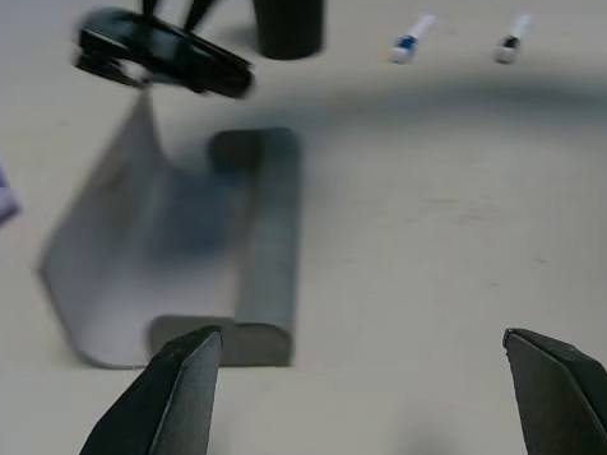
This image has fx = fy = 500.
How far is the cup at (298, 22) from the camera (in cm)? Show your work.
Physical span: about 5.5 cm
Endpoints: (256, 22), (323, 22)
Span in the image = 323 - 256 = 67 px
Distance from the camera = focal length * physical span / span in the image = 500 * 5.5 / 67 = 41.0 cm
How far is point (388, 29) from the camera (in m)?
0.47
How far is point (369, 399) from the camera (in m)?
0.18
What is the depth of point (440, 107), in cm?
35.0
